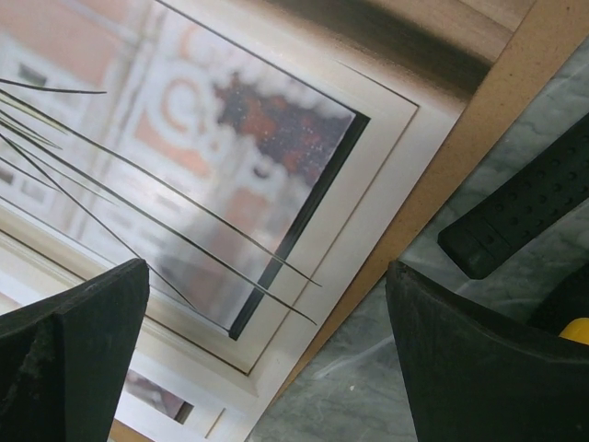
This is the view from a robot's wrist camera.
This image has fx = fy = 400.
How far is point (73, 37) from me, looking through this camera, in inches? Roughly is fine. 6 inches
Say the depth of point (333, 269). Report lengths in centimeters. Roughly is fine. 16 centimeters
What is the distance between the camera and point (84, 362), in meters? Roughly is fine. 0.10 meters
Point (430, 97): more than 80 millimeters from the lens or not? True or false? True
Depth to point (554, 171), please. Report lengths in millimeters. 126 millimeters
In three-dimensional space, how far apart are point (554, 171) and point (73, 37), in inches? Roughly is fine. 7 inches
